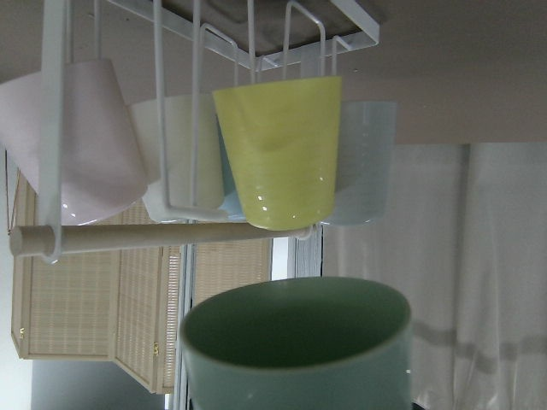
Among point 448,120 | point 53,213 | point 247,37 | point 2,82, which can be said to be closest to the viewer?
point 53,213

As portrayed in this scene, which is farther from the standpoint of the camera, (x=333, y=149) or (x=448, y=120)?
(x=448, y=120)

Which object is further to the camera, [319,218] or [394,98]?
[394,98]

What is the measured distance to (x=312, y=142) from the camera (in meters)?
0.207

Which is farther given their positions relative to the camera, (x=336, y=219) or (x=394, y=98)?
(x=394, y=98)

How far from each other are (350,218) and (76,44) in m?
0.303

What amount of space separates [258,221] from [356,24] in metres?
0.190

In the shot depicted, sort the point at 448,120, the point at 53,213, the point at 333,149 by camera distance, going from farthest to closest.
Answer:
the point at 448,120 > the point at 333,149 > the point at 53,213

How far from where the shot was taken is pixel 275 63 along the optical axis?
15.00 inches

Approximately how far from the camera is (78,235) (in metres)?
0.184

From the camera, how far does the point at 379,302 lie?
17.4cm

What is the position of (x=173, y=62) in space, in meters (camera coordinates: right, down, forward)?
(-0.103, -0.149, 0.409)

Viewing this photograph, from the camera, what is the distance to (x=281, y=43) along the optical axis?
0.354 m

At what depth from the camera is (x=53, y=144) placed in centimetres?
17.8

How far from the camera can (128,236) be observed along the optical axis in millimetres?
205

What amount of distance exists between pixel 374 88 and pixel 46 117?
1.240 ft

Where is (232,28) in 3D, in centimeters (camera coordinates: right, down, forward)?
(-3.5, -14.8, 32.8)

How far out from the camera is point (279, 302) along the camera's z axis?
0.638 ft

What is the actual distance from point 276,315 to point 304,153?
83 mm

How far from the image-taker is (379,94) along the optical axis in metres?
0.491

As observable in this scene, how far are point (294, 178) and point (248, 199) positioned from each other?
0.102ft

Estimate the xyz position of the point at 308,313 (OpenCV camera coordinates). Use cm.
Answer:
(1.7, 5.2, 19.3)
